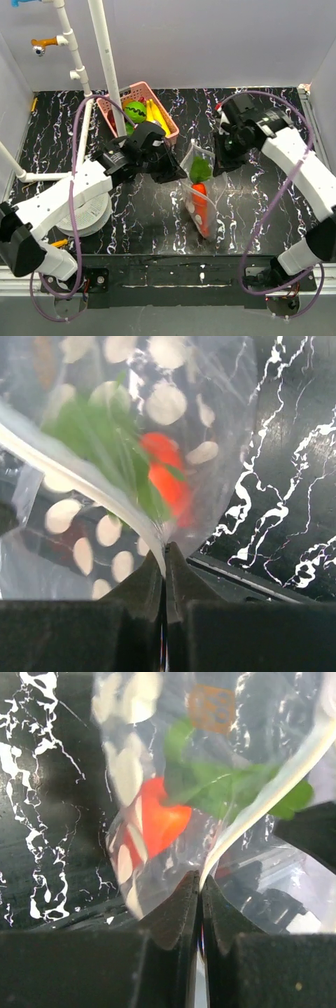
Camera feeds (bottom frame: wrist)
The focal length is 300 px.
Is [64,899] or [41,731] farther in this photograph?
[64,899]

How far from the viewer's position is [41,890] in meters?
0.333

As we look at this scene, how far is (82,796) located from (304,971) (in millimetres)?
313

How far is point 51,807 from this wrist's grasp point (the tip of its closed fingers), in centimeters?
20.8

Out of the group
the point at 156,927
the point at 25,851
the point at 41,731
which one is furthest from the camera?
the point at 25,851

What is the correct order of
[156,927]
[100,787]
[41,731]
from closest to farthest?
[156,927]
[41,731]
[100,787]

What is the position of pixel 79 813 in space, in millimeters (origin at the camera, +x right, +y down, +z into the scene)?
(-90, -27, 326)

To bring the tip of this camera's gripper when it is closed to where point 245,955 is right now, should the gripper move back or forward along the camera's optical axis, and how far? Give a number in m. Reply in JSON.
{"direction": "back", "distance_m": 0.117}

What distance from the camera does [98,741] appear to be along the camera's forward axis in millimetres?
308

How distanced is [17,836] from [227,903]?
25.5 cm

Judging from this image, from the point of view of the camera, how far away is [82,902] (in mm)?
370

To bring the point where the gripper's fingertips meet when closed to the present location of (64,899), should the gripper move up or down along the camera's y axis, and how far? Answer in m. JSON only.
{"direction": "down", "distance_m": 0.047}

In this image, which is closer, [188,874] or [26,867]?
[188,874]

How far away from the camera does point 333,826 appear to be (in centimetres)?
16.5

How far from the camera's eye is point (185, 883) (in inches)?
4.93

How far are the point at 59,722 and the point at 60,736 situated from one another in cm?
1.2

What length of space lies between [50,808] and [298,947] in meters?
0.305

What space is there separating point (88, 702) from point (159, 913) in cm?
25.7

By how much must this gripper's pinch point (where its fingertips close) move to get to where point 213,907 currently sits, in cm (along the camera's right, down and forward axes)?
(-0.1, 0.2, -5.3)

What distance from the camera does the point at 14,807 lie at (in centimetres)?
28.6

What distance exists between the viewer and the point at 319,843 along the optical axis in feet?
0.570

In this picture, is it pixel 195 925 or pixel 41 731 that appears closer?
pixel 195 925

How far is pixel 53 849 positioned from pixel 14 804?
6.0 centimetres

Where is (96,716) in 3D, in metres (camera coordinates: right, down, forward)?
(-0.067, -0.116, 0.295)

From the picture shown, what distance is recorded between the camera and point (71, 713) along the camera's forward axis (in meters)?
0.285

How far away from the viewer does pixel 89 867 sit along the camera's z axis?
35.8cm

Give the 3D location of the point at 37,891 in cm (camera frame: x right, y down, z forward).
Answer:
(-13.4, 5.4, 33.1)
